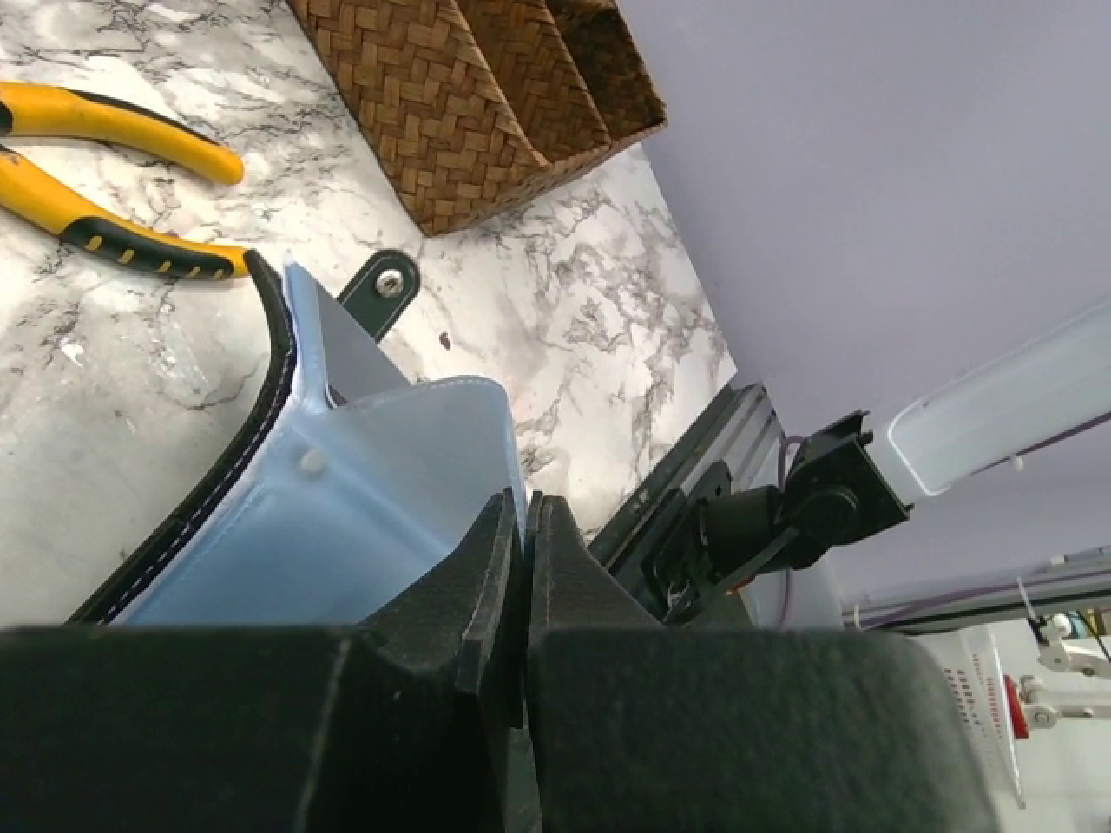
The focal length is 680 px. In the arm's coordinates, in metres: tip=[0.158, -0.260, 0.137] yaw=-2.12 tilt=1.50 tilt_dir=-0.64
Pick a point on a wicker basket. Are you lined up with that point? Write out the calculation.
Wicker basket: at (483, 103)
Spot straight below the gripper: (410, 552)
Offset right in the image ≈ 0.017 m
Offset up in the image ≈ 0.227 m
Image right, in the arm's axes = (cos(yaw), sin(yaw)) = (cos(-2.12), sin(-2.12)) = (-0.522, -0.853)
Image up, in the arm's axes = (-sin(yaw), cos(yaw)) = (0.853, -0.522)
Move = offset right × image right + offset up × image up = 0.017 × (-0.522, -0.853) + 0.227 × (0.853, -0.522) = (0.185, -0.133) m
Target = tip + move = (0.158, -0.260) + (0.185, -0.133) = (0.343, -0.393) m
Length of the move = √(0.185² + (-0.133)²) = 0.228 m
Lined up (within 0.02 m)? 0.228 ≥ 0.02, so no
